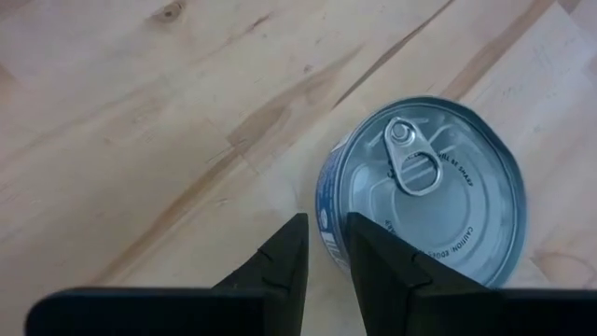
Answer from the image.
Q: Which half of the picture (right or left) would you mask so that the silver pull-tab lid stays visible?
A: Left
Q: Would it be wrong to say the silver pull-tab lid is in the right half of the picture?
A: No
